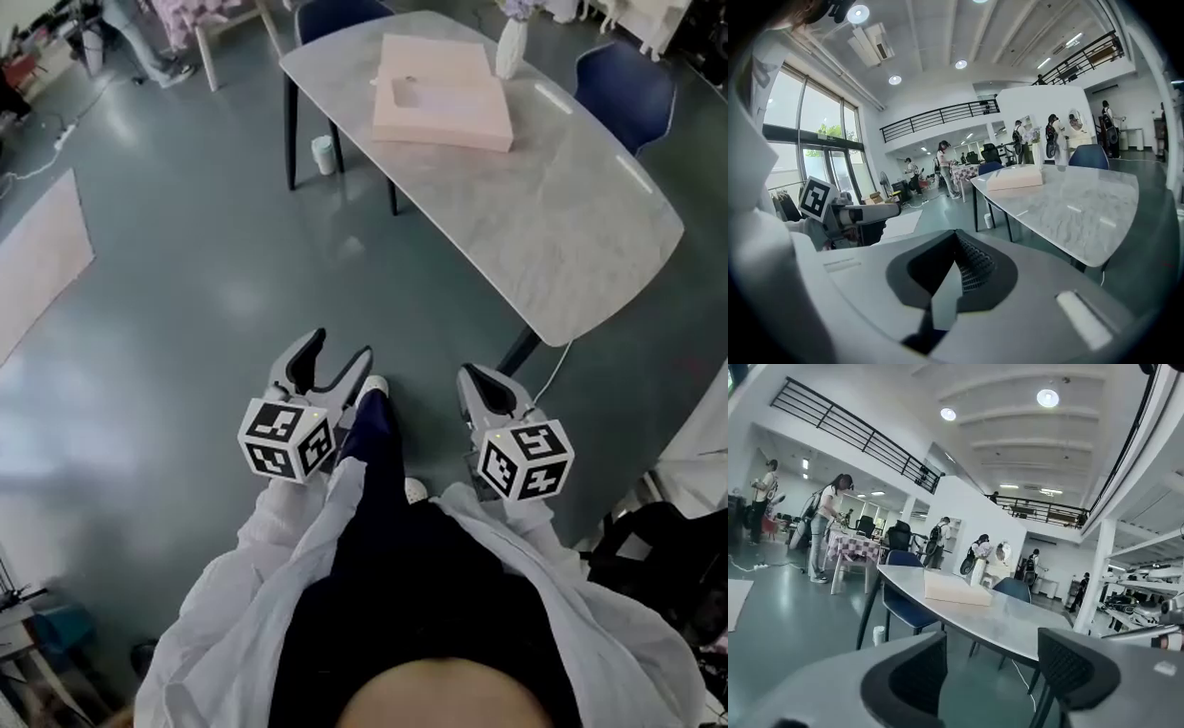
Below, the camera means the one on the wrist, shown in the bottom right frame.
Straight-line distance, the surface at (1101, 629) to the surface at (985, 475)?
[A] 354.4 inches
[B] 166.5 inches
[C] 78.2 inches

A

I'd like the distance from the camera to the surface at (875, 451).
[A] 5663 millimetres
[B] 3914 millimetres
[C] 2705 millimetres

B

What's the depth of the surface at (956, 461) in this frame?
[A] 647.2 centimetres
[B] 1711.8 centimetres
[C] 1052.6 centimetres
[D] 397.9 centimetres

A

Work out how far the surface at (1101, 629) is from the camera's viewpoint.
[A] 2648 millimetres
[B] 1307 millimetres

B

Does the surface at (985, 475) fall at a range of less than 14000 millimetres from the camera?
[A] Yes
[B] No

A

